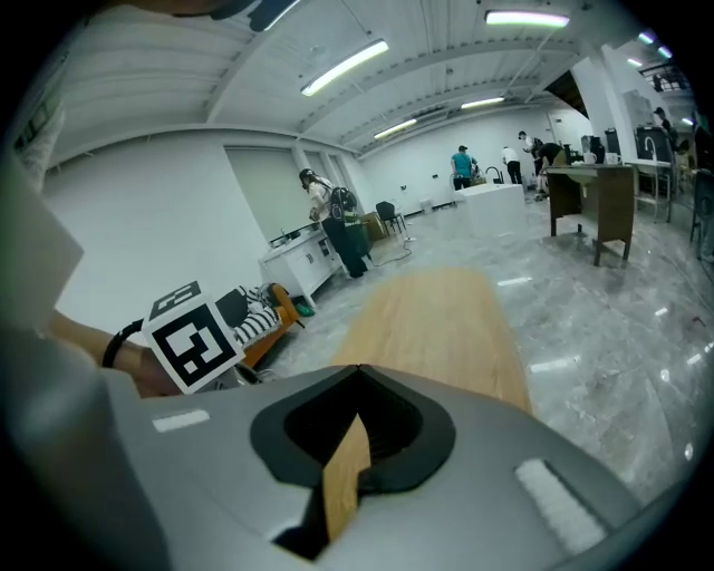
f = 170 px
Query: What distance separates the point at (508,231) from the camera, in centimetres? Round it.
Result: 167
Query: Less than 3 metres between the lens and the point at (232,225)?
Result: yep
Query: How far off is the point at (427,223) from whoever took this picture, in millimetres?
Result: 3590
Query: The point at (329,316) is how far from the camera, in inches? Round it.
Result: 66
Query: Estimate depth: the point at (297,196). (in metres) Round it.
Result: 2.82
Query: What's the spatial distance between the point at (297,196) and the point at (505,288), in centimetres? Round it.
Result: 331
